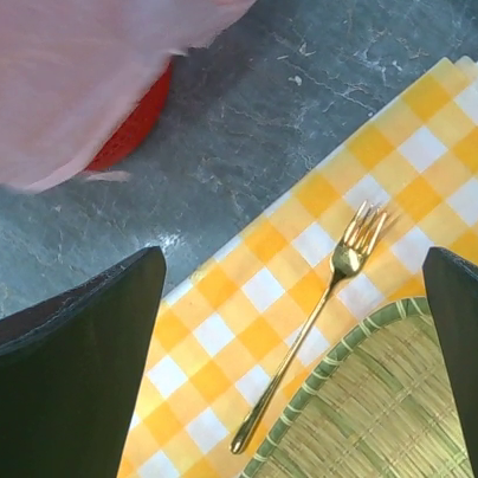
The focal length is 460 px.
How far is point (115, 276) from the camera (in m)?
0.117
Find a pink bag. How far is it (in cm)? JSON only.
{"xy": [30, 15], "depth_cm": 19.5}
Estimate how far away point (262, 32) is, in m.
0.372
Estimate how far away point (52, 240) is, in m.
0.397
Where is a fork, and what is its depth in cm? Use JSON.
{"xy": [357, 241], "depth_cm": 33.5}
